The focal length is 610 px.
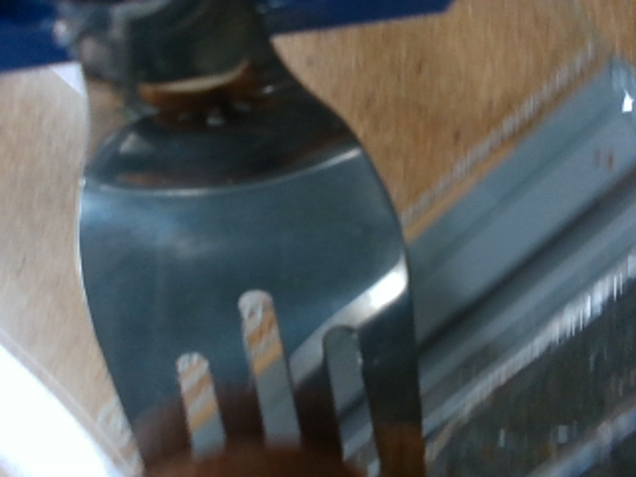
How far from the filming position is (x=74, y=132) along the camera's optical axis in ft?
0.720

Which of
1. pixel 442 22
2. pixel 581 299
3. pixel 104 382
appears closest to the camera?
pixel 581 299

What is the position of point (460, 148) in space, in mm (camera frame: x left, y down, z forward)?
(-49, -32, 224)

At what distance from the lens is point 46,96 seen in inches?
8.49

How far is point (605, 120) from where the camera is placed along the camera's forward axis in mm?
155

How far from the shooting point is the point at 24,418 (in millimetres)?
250

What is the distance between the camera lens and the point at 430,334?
0.542 feet

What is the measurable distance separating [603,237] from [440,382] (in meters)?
0.055

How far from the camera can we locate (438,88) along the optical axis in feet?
0.716

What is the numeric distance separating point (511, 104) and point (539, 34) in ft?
0.082

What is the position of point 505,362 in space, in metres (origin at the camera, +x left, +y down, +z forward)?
(-0.045, 0.032, 0.154)

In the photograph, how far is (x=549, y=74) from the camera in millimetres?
219

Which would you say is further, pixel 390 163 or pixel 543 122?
pixel 390 163

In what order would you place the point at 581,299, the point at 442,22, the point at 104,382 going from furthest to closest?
the point at 104,382, the point at 442,22, the point at 581,299

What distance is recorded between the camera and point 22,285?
0.235m

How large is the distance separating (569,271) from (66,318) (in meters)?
0.185

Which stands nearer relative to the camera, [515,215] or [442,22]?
[515,215]

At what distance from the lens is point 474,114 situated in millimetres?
221

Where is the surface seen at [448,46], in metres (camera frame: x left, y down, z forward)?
(-0.042, -0.066, 0.215)

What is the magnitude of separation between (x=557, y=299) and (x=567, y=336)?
13 millimetres

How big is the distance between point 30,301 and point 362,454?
0.148 metres

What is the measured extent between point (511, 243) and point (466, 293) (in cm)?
1.8

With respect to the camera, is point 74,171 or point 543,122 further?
point 74,171
